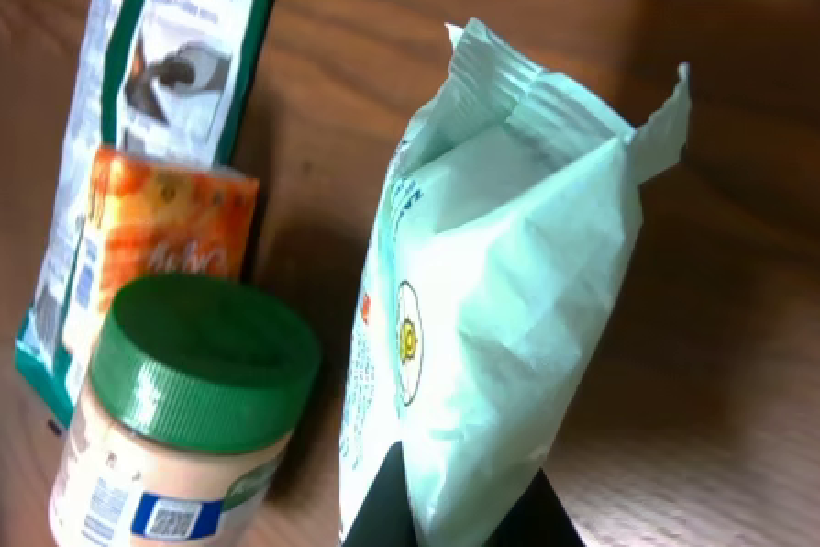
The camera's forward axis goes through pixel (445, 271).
Input: What are the camera-frame x, y, z coordinates of the green lid, in millimeters? The axes are x right, y down, z forward.
Output: -70, 24, 174
Input: With axes x right, y down, z forward, give the vector in millimeters that goes from the camera to the pale green packet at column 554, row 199.
Output: 12, -8, 68
